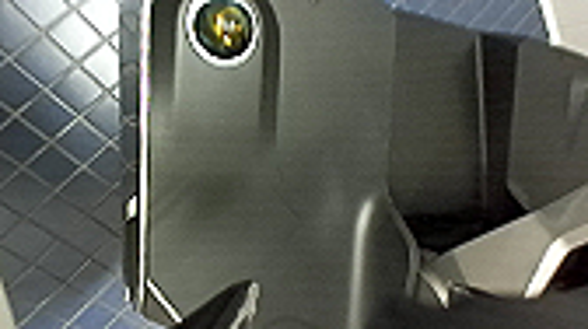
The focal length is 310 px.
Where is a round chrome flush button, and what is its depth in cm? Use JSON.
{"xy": [222, 19], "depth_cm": 22.3}
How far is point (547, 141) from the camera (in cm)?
42.4
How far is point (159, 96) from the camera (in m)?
0.225
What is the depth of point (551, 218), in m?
0.223
